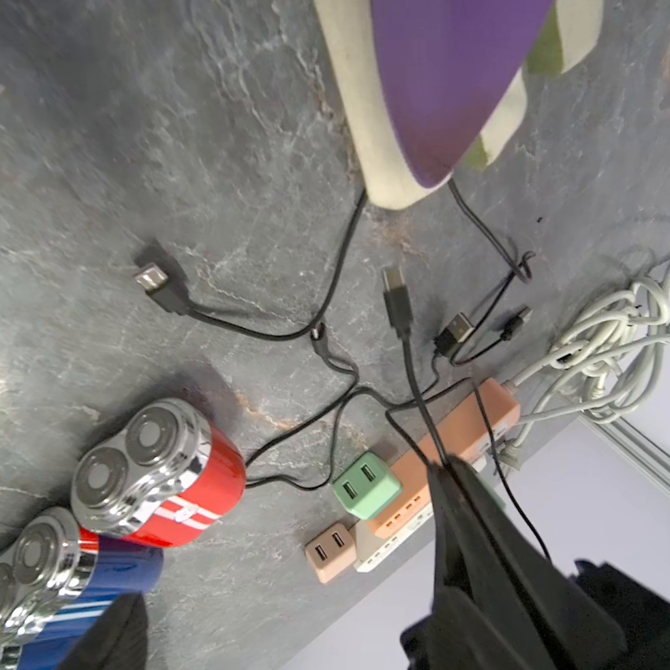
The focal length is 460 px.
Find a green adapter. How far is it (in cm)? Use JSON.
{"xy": [367, 486], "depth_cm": 33.5}
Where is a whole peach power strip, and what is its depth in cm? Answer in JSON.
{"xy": [390, 528], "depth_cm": 40.2}
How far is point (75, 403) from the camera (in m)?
0.17
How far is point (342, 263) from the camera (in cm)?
19.1
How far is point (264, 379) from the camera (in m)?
0.22
